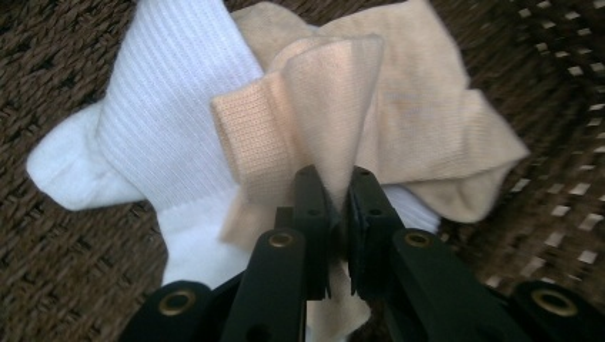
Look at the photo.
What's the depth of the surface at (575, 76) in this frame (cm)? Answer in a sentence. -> Relative to the camera, the surface at (575, 76) sits at a depth of 17.1 centimetres.
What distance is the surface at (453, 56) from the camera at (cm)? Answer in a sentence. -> Relative to the camera, the surface at (453, 56) sits at a depth of 14.1 centimetres.
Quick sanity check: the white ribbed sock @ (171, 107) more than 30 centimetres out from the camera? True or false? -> False
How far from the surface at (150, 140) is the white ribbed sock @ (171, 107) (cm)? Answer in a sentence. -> The Euclidean distance from the white ribbed sock @ (171, 107) to the surface at (150, 140) measures 1.5 centimetres.
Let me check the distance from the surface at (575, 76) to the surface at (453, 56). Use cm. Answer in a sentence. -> The real-world distance between the surface at (575, 76) and the surface at (453, 56) is approximately 8.8 centimetres.
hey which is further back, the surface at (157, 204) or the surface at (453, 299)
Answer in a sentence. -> Of the pair the surface at (157, 204) and the surface at (453, 299), the one farther out is the surface at (157, 204).
